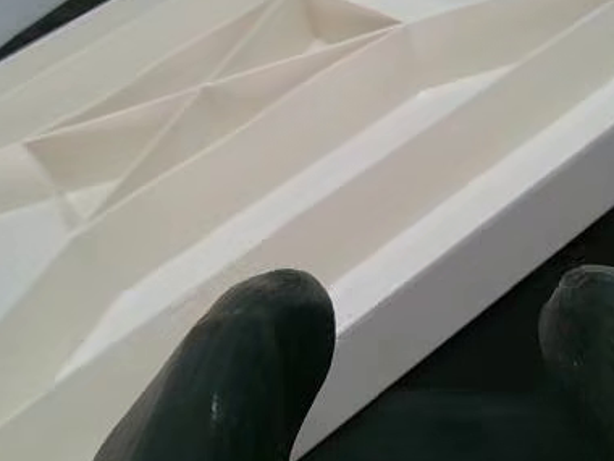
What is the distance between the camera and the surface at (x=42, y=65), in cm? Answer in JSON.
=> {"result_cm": 31.8}
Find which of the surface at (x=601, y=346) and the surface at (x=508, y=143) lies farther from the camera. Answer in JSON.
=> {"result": "surface at (x=508, y=143)"}
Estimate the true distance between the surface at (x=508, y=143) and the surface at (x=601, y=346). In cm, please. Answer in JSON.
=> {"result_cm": 11.4}
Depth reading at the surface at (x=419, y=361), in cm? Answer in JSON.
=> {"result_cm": 16.4}
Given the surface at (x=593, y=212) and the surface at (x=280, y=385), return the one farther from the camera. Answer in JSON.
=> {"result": "surface at (x=593, y=212)"}
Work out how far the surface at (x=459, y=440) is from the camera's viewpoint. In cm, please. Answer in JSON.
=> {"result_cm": 14.7}
